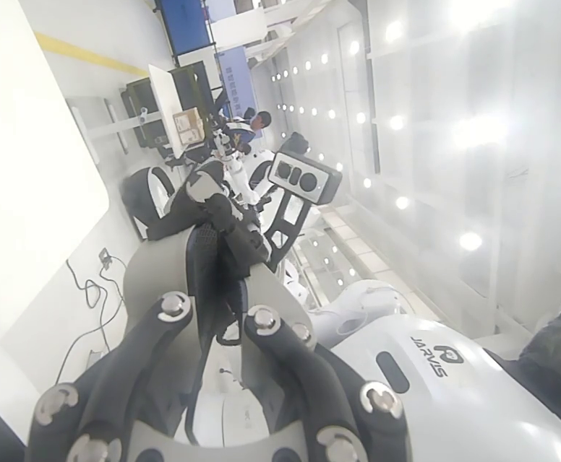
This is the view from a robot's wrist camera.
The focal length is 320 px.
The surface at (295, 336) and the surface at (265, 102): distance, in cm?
Just about 711.1 cm.
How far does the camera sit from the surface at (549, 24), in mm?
I'd estimate 3357 mm.
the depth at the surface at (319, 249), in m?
I'd estimate 6.355 m.
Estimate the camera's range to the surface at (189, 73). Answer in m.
2.971 m or so.
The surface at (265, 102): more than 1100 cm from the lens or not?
no
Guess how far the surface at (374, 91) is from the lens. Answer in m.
That's 5.762 m.
